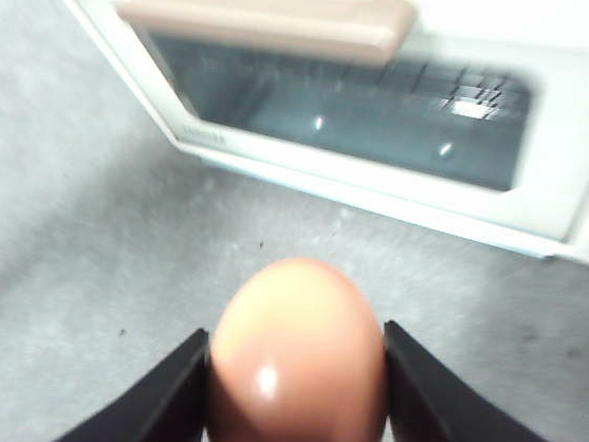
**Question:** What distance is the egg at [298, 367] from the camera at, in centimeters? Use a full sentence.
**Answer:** Judging by eye, the egg at [298, 367] is 8.9 centimetres from the camera.

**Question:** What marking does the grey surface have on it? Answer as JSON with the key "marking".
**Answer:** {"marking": "small dark specks"}

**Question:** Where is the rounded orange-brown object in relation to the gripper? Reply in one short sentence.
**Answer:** It is between the two black fingers of the gripper.

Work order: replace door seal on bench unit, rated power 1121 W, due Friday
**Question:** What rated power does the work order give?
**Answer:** 1121 W

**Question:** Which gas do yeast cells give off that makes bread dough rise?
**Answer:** Carbon dioxide

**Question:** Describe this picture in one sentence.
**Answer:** A black gripper holds a smooth orange-brown egg-shaped object above a grey surface, in front of a white toaster oven with a dark glass window.

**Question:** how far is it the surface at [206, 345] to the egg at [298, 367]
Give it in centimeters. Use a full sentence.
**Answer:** The egg at [298, 367] lies at a distance from the surface at [206, 345] of about 2.9 centimetres.

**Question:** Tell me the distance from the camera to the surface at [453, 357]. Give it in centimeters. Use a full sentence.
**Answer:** The surface at [453, 357] lies at roughly 29.3 centimetres from the camera.

